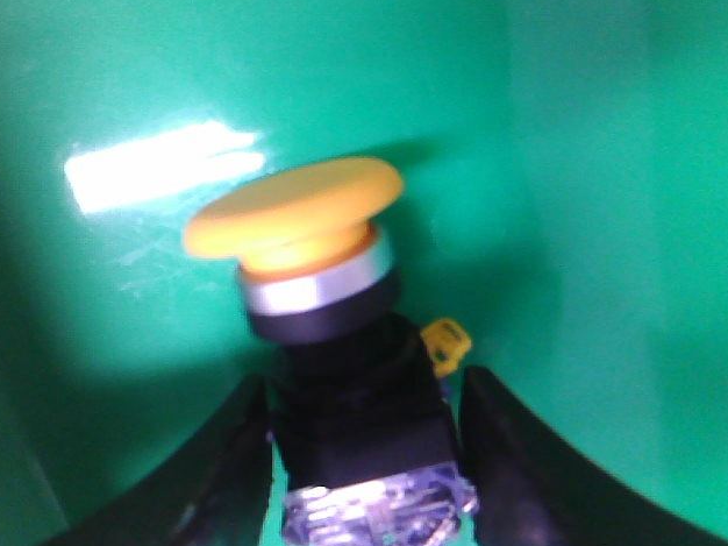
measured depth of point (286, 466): 4 in.
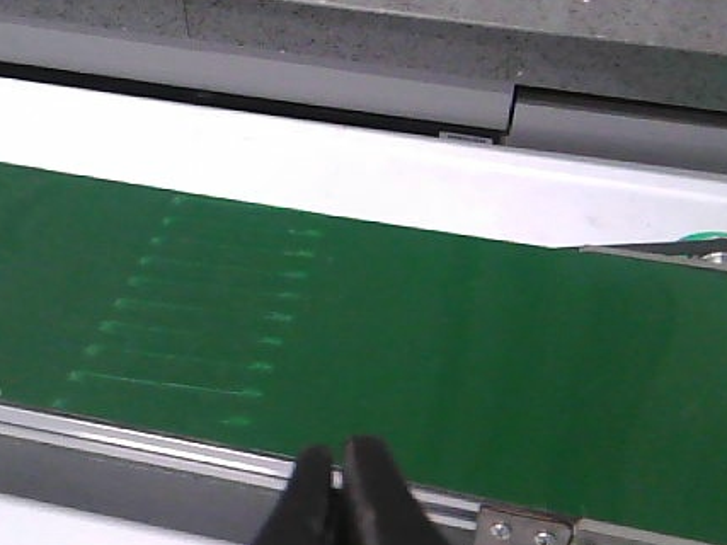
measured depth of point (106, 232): 16 in.
